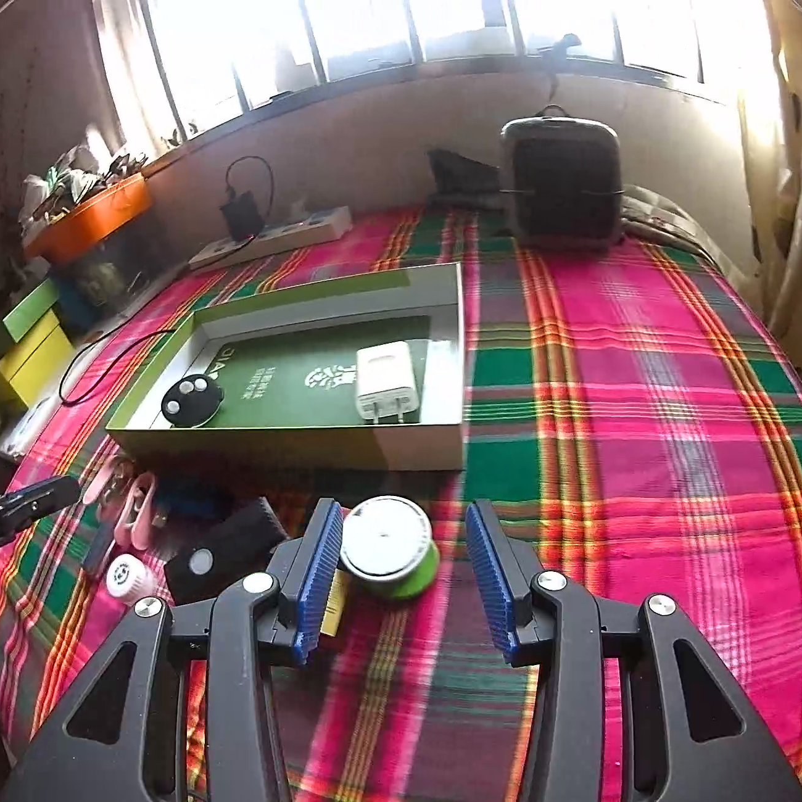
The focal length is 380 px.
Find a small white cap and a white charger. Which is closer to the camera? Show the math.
Small white cap: at (130, 580), depth ≈ 14.4 cm
White charger: at (384, 380), depth ≈ 20.1 cm
Compare the depths: 14.4 < 20.1
Closer to the camera: small white cap
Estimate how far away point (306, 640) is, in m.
0.070
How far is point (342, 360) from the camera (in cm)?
25.3
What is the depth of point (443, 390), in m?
0.216
